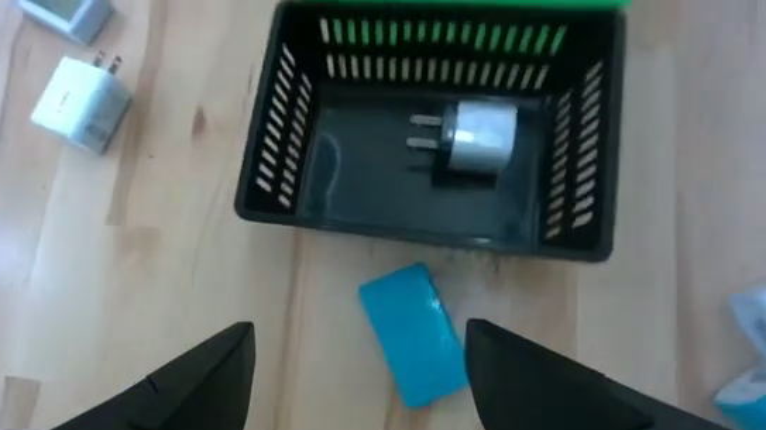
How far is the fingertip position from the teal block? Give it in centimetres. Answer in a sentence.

The gap is 11.3 centimeters.

